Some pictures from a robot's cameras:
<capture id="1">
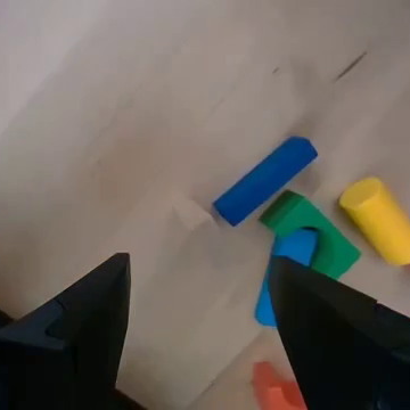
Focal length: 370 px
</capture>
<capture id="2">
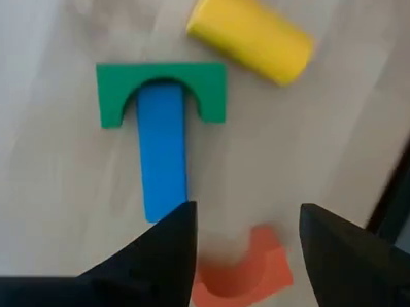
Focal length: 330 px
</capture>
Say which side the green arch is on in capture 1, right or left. right
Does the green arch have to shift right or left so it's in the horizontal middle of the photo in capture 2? right
